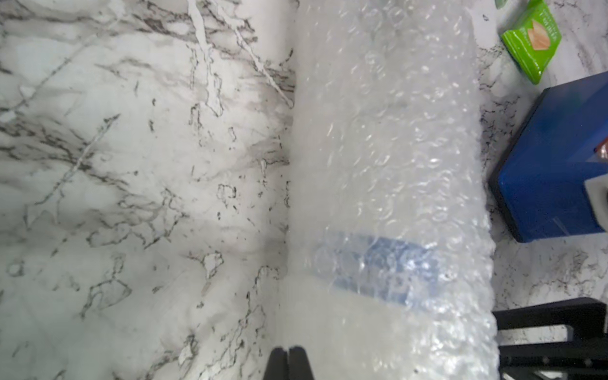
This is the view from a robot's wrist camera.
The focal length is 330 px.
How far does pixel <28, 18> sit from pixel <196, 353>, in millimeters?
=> 128 mm
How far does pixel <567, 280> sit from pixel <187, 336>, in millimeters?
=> 358 mm
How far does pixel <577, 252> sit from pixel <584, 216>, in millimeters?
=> 146 mm
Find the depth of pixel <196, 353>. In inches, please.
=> 5 in
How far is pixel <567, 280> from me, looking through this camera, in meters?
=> 0.33 m
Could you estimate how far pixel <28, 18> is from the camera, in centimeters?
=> 10 cm
